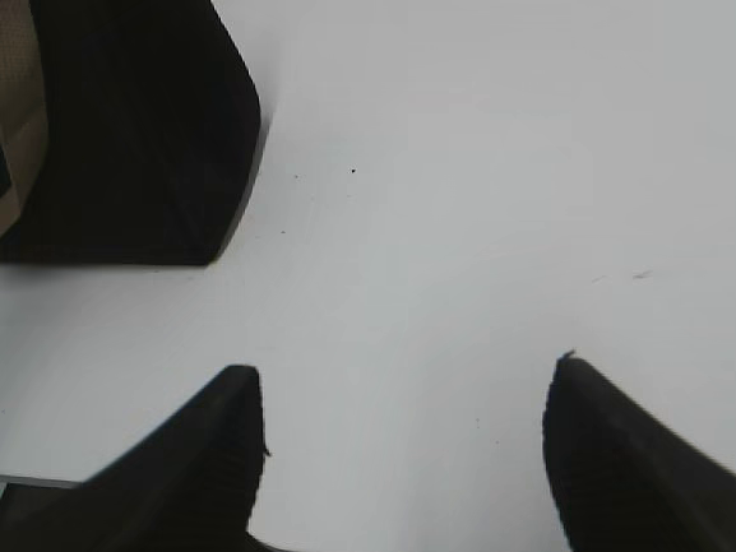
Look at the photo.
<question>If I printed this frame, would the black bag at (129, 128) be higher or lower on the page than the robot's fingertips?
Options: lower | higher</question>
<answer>higher</answer>
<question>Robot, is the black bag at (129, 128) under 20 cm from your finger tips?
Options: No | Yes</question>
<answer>No</answer>
